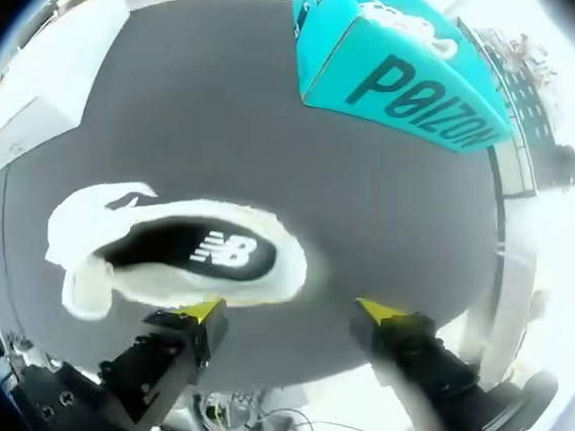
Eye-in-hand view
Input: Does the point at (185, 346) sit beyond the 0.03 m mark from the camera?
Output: yes
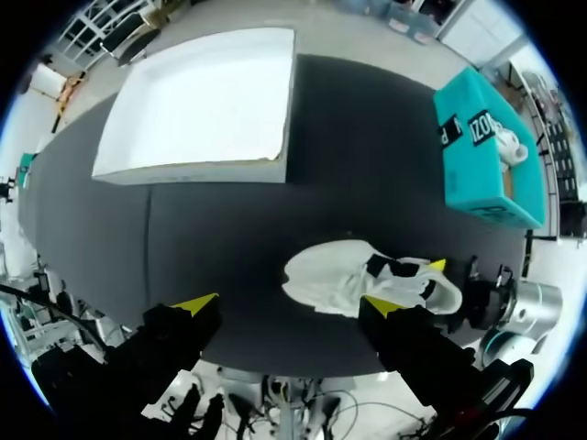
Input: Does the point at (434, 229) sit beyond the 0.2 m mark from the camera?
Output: yes
